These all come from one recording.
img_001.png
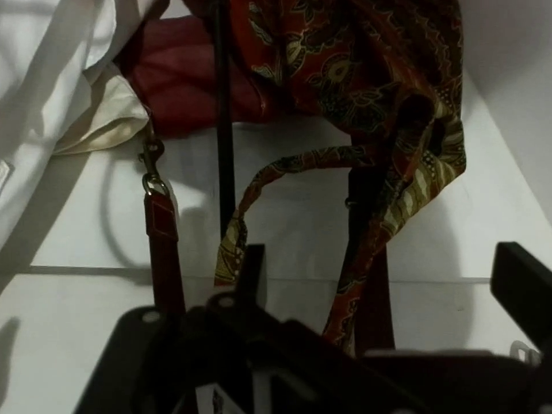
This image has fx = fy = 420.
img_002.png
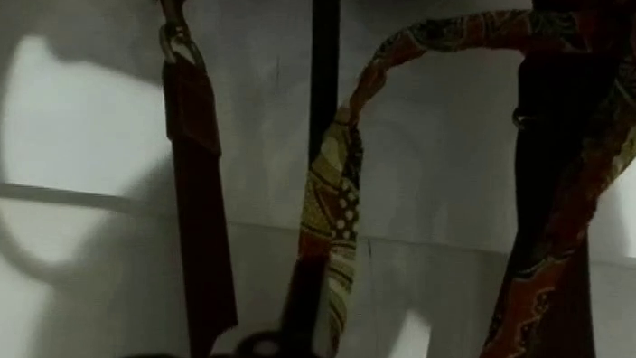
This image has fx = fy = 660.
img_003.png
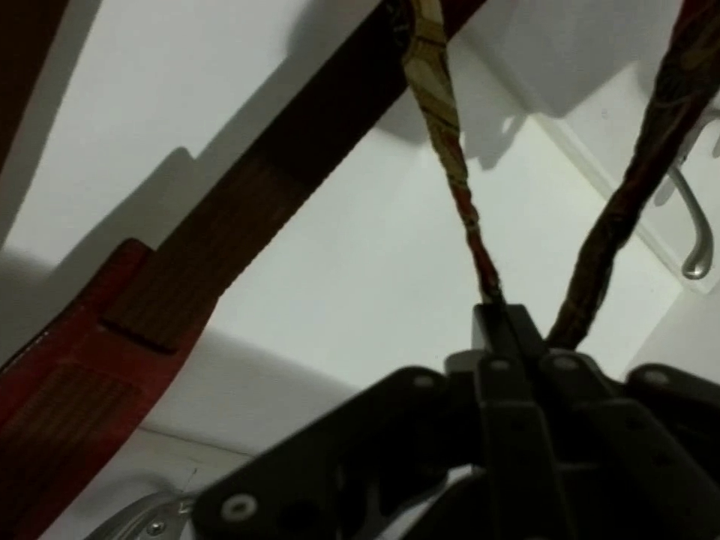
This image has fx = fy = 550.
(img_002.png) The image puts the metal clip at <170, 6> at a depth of 0.285 meters.
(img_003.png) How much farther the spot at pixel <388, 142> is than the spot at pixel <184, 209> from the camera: 0.032 meters.
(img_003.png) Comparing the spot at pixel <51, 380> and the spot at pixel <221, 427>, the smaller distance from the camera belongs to the spot at pixel <51, 380>.
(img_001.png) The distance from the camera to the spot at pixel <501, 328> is 0.347 meters.
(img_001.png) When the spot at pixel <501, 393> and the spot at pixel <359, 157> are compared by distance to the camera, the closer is the spot at pixel <501, 393>.
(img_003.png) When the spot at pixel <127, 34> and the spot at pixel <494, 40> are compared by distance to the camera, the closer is the spot at pixel <127, 34>.
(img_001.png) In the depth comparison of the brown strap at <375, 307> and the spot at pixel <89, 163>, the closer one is the brown strap at <375, 307>.
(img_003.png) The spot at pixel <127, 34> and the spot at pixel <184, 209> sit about 0.060 meters from each other.
